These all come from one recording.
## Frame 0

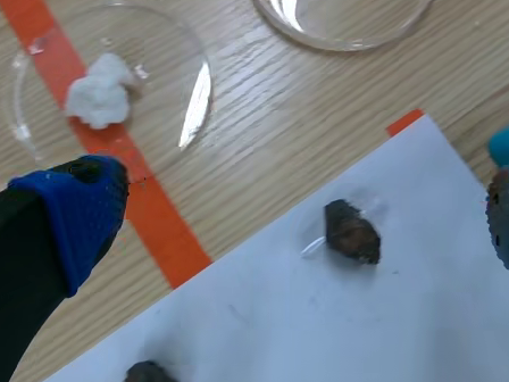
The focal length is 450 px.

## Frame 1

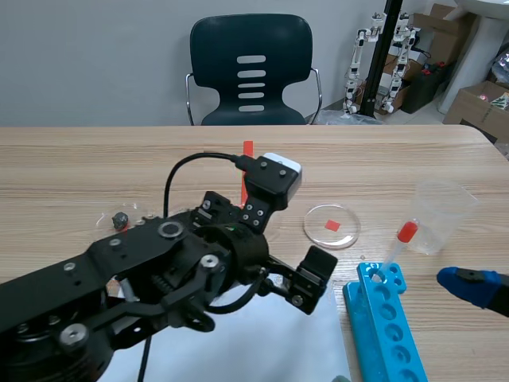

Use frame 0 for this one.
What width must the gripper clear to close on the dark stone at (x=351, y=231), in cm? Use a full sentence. The dark stone at (x=351, y=231) has a width of 2.0 cm.
